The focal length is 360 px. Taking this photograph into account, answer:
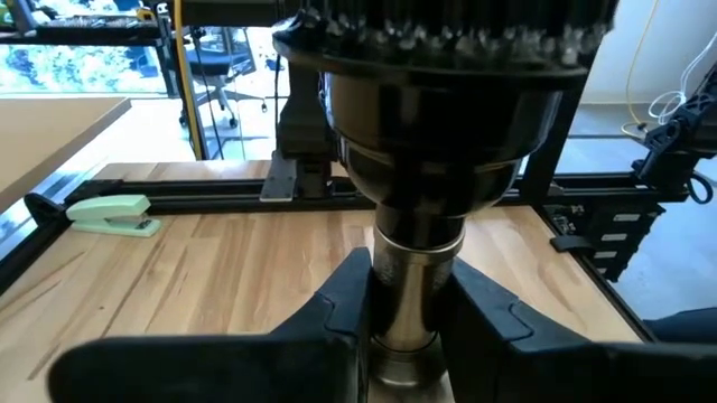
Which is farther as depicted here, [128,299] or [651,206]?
[651,206]

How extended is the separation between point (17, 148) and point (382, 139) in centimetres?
78.9

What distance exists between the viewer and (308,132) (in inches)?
19.83

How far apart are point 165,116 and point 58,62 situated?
3.100 feet

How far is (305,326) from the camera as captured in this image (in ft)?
0.20

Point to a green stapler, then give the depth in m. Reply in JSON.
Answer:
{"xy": [112, 213], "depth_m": 0.529}

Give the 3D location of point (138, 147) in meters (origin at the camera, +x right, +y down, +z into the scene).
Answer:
(-1.302, -0.335, 2.099)

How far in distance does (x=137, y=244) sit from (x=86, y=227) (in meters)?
0.09

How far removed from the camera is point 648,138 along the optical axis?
64.9 cm

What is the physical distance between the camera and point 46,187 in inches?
23.26

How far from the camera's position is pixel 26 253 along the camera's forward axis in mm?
481

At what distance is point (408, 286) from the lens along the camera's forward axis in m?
0.08

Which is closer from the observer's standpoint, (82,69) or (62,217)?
(62,217)

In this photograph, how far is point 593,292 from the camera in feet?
1.52

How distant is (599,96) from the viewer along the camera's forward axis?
2.93 meters

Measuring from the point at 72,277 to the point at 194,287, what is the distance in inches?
6.38

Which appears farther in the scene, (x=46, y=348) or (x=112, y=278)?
(x=112, y=278)

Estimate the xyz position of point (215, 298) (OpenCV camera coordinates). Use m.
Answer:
(-0.181, 0.116, 0.447)
